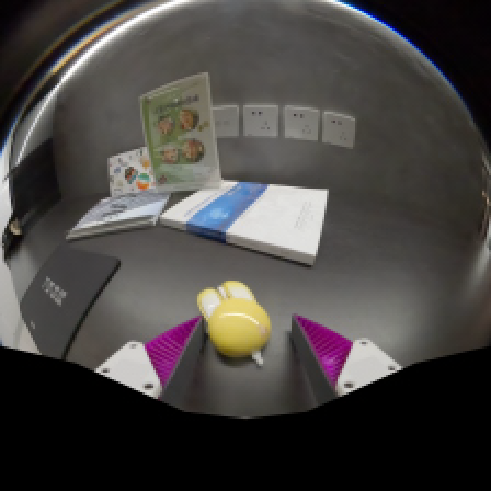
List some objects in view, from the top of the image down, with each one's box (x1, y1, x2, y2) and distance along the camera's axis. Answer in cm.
white power outlet: [243, 105, 278, 136], 41.1 cm
white power outlet: [285, 105, 320, 140], 39.5 cm
white power outlet: [213, 105, 239, 138], 42.3 cm
white power outlet: [322, 112, 355, 149], 38.0 cm
white patterned card: [107, 147, 156, 197], 51.7 cm
white blue book: [160, 182, 329, 265], 32.5 cm
gray book: [66, 191, 171, 241], 41.8 cm
yellow computer mouse: [197, 281, 272, 366], 15.2 cm

